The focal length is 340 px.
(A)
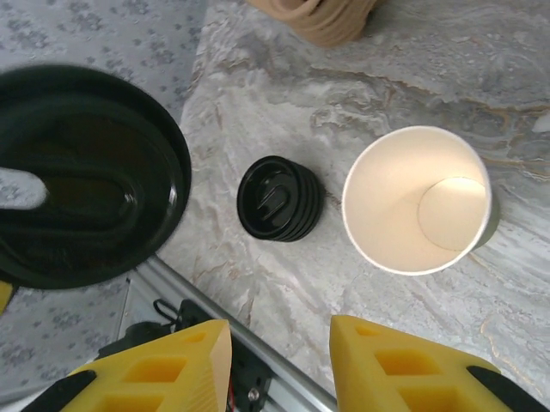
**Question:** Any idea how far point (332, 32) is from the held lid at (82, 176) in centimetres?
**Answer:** Approximately 27.0 cm

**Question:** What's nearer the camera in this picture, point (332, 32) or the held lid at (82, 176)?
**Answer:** The held lid at (82, 176)

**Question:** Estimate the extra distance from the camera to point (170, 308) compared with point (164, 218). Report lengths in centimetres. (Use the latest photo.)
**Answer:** Approximately 40.7 cm

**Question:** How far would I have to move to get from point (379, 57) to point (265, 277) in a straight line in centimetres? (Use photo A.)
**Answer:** Approximately 28.1 cm

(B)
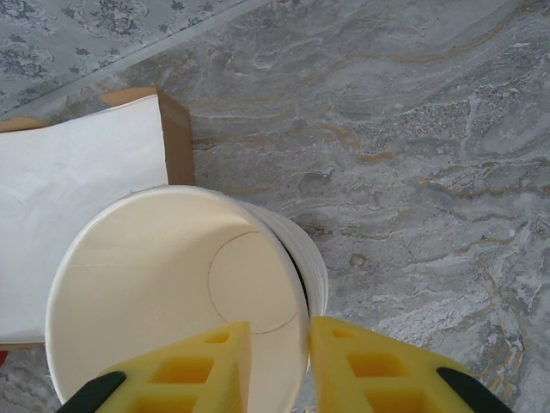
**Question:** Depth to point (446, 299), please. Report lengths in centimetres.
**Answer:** Approximately 27.5 cm

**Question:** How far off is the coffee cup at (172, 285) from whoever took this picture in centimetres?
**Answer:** Approximately 15.7 cm

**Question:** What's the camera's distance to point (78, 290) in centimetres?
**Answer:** Approximately 11.7 cm

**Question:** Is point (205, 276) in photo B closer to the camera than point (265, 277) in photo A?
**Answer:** Yes

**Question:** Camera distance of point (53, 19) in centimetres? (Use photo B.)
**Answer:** Approximately 30.8 cm

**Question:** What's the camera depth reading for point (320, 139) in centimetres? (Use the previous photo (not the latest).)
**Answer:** Approximately 38.4 cm

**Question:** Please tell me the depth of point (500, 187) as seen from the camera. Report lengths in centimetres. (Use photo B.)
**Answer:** Approximately 27.3 cm

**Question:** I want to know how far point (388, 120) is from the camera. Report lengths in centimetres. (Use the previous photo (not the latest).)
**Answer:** Approximately 33.0 cm

